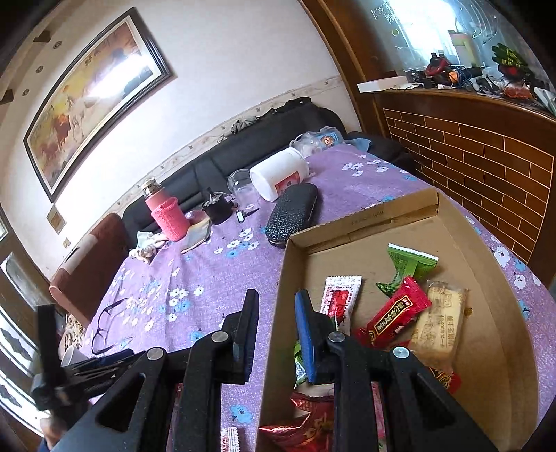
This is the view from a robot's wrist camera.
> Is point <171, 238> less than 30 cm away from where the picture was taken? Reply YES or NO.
NO
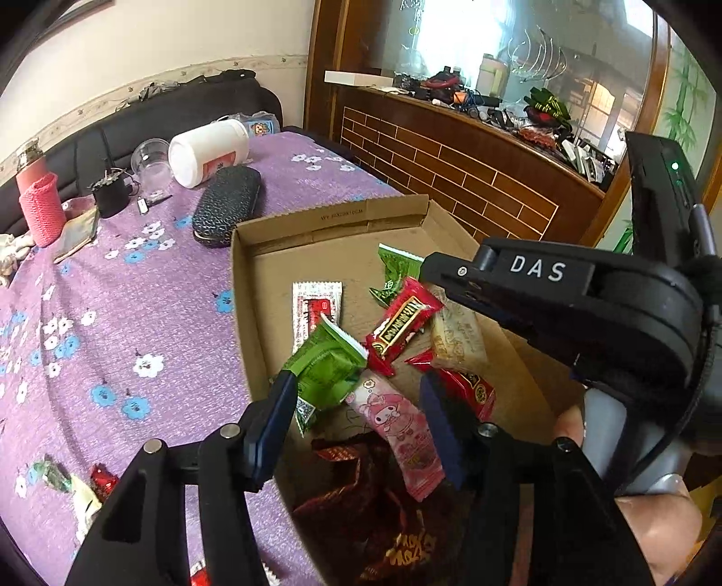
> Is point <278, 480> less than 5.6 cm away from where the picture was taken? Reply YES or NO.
NO
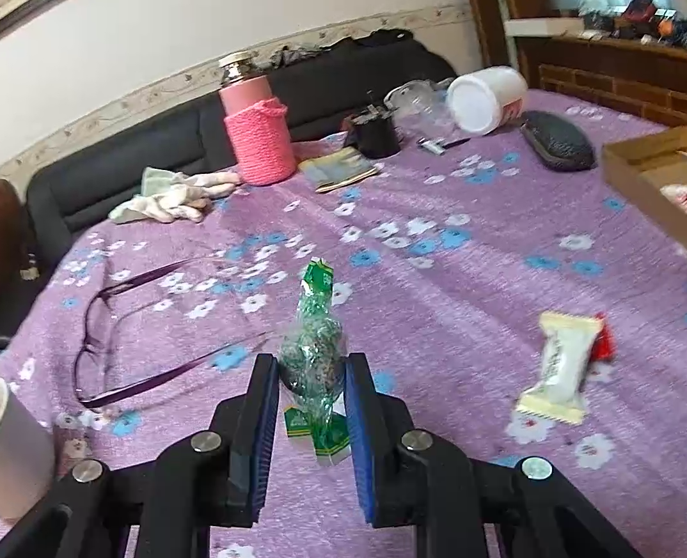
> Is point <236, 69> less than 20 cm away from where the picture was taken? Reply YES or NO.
NO
